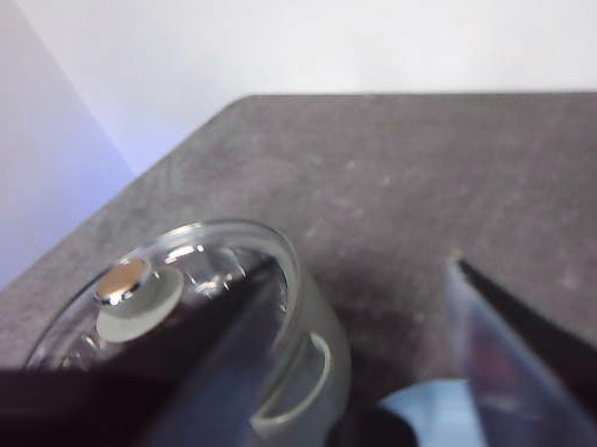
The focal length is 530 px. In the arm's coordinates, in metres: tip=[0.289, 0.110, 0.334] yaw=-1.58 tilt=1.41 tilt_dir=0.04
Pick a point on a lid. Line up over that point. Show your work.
Lid: pixel (170, 275)
Going straight down, the gripper lands at: (415, 425)
Gap right in the picture ≈ -0.195 m
Gap up in the picture ≈ 0.210 m
Picture right, in the arm's axes = (cos(yaw), sin(yaw)) = (cos(-1.58), sin(-1.58)) = (-0.009, -1.000)
Picture up, in the arm's axes = (-sin(yaw), cos(yaw)) = (1.000, -0.009)
Move = gap right × picture right + gap up × picture up = -0.195 × (-0.009, -1.000) + 0.210 × (1.000, -0.009) = (0.212, 0.193) m
New position = tip + move = (0.289, 0.110) + (0.212, 0.193) = (0.501, 0.303) m
Distance to move = √(0.212² + 0.193²) = 0.287 m
Lined up before the move (within 0.02 m)? 0.287 ≥ 0.02, so no
